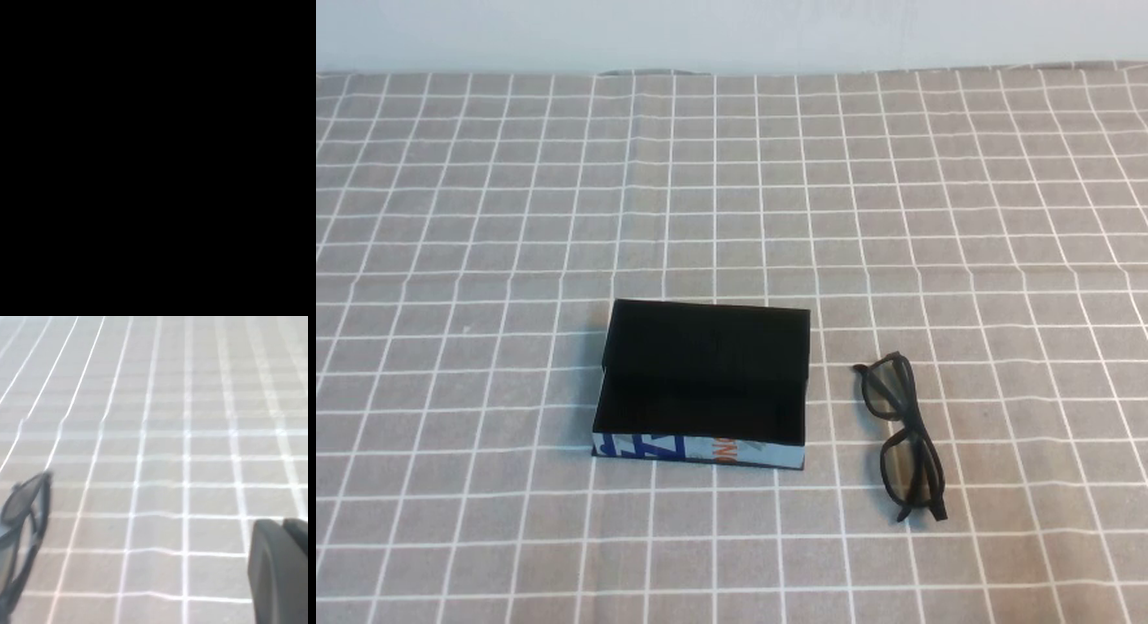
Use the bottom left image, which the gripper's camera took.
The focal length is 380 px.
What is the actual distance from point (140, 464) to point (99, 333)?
38.3 cm

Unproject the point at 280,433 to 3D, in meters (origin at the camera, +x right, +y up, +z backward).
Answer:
(0.141, 0.041, -0.446)

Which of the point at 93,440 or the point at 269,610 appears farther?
the point at 93,440

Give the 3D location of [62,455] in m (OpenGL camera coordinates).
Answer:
(-0.101, 0.016, -0.422)

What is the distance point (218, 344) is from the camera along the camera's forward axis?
0.637 meters

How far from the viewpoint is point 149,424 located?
466 millimetres

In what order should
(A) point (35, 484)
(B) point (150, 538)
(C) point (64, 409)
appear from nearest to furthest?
(B) point (150, 538) → (A) point (35, 484) → (C) point (64, 409)

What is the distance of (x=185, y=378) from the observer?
0.552m

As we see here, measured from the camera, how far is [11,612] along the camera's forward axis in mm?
276

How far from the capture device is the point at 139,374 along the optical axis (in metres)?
0.567

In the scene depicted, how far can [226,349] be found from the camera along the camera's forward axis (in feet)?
2.038

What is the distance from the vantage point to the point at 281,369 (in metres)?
0.563

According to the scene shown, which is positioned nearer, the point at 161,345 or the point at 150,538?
the point at 150,538

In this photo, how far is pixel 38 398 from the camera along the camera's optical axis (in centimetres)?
52.0

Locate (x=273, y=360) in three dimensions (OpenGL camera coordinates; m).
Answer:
(0.175, 0.162, -0.588)

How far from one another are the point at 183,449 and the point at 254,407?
0.410 feet

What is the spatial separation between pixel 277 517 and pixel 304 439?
129mm

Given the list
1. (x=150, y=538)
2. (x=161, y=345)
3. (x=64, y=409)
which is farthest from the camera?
(x=161, y=345)

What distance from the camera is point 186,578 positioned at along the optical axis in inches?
11.77

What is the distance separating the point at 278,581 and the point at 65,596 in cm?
22.2

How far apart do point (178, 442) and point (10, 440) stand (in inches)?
7.67

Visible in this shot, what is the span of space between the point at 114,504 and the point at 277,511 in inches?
5.79
